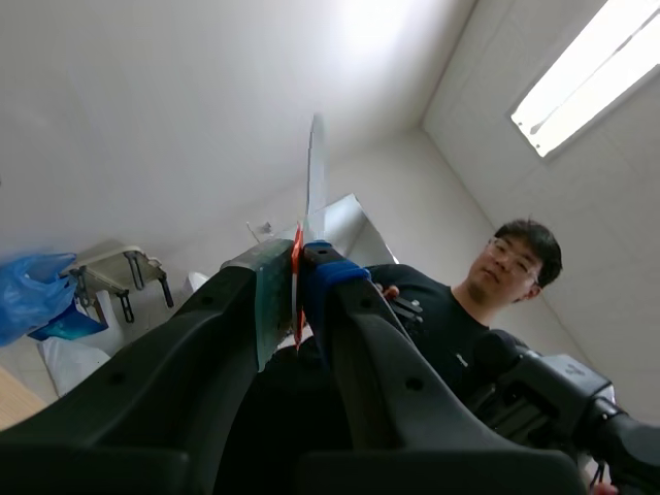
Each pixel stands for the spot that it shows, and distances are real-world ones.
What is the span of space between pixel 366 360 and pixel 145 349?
0.039 m

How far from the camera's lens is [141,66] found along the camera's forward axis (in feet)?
4.011

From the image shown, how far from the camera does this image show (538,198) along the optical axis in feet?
6.717

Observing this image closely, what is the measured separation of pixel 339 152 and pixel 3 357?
6.202 feet

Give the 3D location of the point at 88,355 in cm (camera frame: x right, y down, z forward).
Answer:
(-111.2, 49.2, 178.7)

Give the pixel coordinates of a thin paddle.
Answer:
[315, 175]

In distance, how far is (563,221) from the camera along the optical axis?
1.968 m

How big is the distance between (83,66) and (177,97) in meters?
0.325

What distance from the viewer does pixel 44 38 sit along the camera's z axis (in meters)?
1.007

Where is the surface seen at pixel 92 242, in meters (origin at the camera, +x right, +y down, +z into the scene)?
(-1.177, -0.012, 1.927)

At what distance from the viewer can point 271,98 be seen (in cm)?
168.0

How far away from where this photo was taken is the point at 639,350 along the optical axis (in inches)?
76.26

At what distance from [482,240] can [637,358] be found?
1059 millimetres

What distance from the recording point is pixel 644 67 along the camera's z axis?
1272 millimetres

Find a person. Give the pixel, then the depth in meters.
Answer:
(510, 277), 0.884 meters

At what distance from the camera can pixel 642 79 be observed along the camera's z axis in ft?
4.227

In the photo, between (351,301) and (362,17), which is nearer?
(351,301)

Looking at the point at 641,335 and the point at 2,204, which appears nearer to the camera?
the point at 2,204

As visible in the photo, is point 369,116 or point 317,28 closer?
point 317,28
